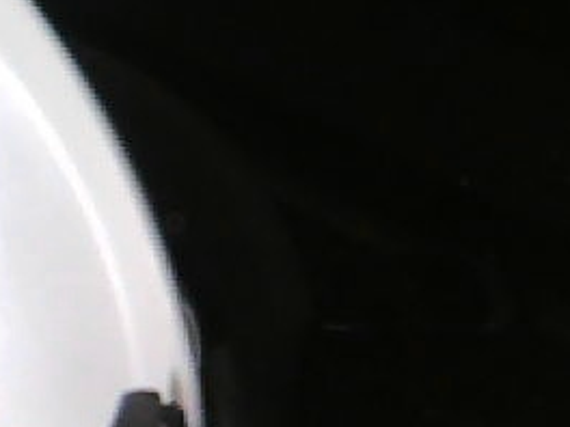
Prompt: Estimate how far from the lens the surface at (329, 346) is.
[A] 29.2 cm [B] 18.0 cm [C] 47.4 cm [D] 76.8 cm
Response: [B]

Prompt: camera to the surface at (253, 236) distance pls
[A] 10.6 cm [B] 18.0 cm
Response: [B]

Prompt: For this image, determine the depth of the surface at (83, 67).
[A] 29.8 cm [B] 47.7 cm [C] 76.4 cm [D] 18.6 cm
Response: [D]

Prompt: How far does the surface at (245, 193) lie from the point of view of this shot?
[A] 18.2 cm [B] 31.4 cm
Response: [A]

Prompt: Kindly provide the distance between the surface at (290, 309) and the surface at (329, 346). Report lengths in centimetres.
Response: 0.9 cm.

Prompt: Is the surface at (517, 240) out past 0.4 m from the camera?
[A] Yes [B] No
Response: [B]

